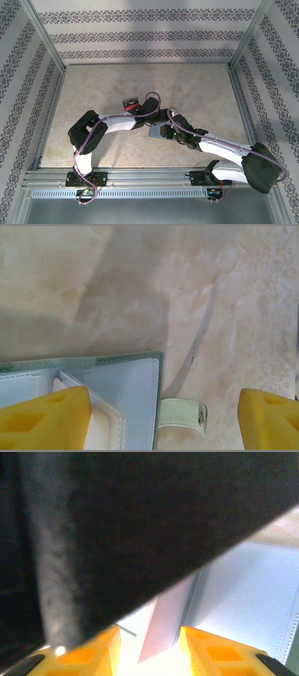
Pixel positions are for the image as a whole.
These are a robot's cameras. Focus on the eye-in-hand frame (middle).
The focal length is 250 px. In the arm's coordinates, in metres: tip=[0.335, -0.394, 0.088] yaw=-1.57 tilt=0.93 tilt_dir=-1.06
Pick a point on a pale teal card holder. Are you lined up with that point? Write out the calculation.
Pale teal card holder: pixel (122, 389)
Going straight down, the gripper lands at: (80, 369)
Error right in the picture ≈ 0.027 m
Error up in the picture ≈ -0.018 m
Picture right, in the arm's axes = (cos(yaw), sin(yaw)) = (cos(-1.57), sin(-1.57)) = (0.001, -1.000)
Picture up, in the arm's axes = (-sin(yaw), cos(yaw)) = (1.000, 0.001)
Move = error right * picture right + error up * picture up = 0.027 * (0.001, -1.000) + (-0.018) * (1.000, 0.001) = (-0.018, -0.027) m
New position = tip + move = (0.335, -0.394) + (-0.018, -0.027) = (0.317, -0.421) m
Distance to move = sqrt((-0.018)^2 + (-0.027)^2) = 0.032 m
Lined up (within 0.02 m)? 0.032 >= 0.02, so no
